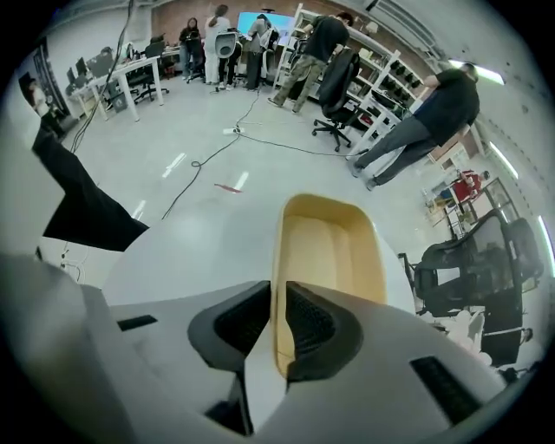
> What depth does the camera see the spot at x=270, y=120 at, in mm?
1498 millimetres.
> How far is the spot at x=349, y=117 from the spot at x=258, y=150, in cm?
119.1 centimetres.
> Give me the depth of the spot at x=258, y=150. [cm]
120.0 centimetres.
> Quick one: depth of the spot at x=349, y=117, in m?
1.231 metres.
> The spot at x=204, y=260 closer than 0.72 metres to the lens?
Yes.
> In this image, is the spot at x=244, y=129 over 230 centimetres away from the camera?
No.
